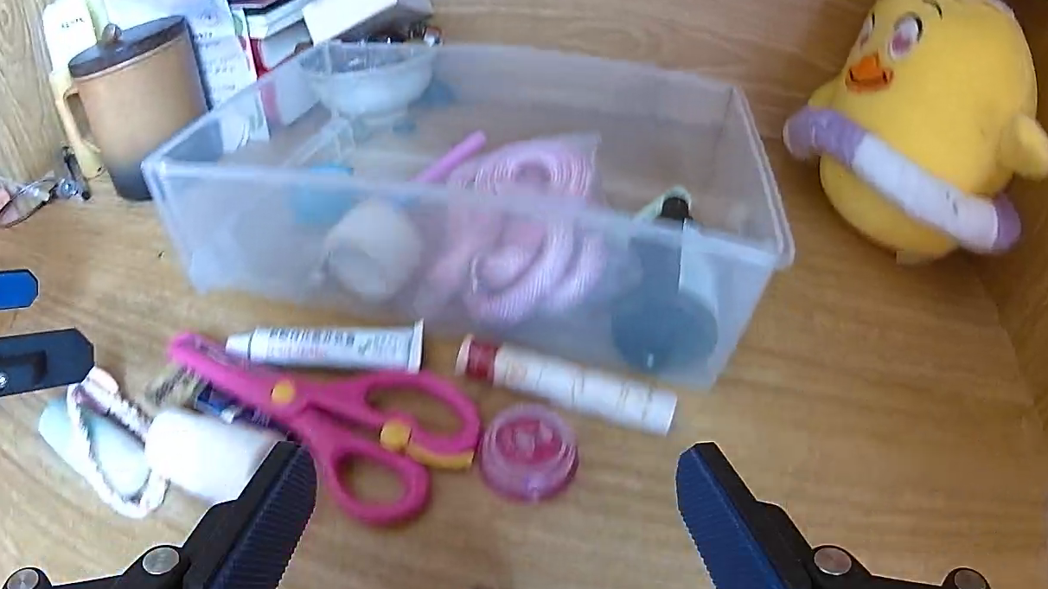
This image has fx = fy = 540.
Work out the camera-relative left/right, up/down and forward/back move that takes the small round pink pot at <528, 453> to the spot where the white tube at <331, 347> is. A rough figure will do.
8 cm to the left, then 3 cm up, then 3 cm forward
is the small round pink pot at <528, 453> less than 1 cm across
no
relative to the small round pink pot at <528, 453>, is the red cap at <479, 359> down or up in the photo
up
